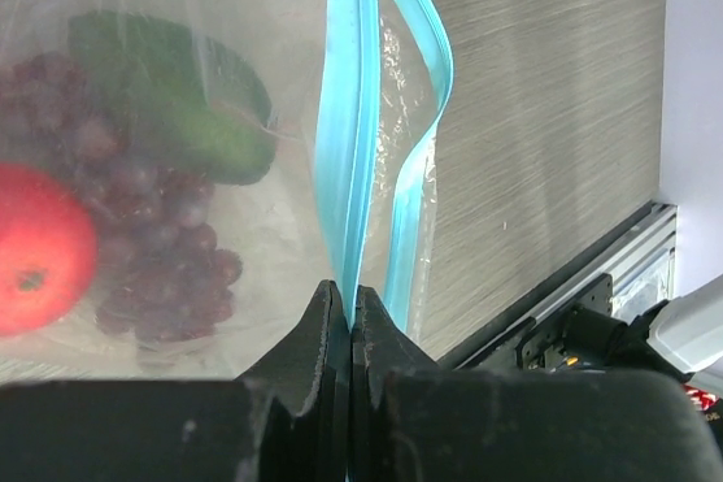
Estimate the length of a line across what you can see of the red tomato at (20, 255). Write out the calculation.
Physical size ≈ 8.7 cm
Edge pixels: (20, 165), (20, 333)
Size in the image = 333 − 165 = 168 px
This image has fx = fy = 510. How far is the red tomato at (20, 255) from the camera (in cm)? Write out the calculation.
Depth = focal length × physical size / size in the image = 510 × 8.7 / 168 = 26.4 cm
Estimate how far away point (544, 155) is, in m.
0.54
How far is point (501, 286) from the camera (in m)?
0.54
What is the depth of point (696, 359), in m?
0.48
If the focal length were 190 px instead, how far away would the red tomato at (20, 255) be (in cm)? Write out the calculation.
Depth = focal length × physical size / size in the image = 190 × 8.7 / 168 = 9.8 cm
